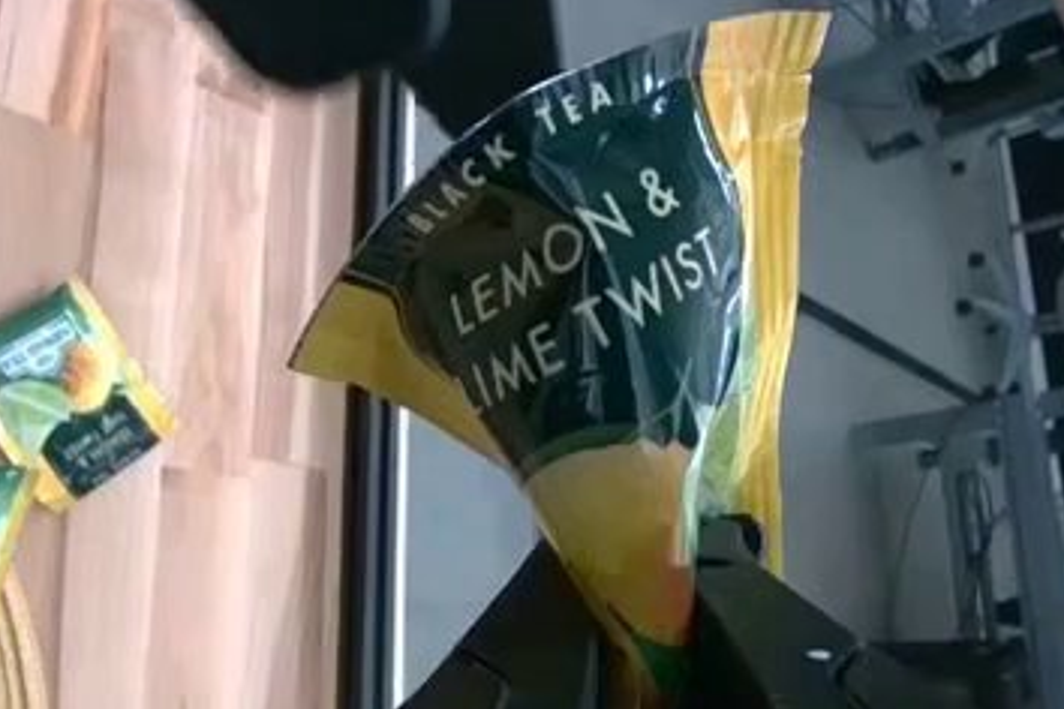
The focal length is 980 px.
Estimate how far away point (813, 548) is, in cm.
271.8
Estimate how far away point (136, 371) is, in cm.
41.7
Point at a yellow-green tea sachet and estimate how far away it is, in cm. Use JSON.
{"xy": [605, 268], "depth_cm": 8.4}
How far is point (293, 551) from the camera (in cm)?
46.4
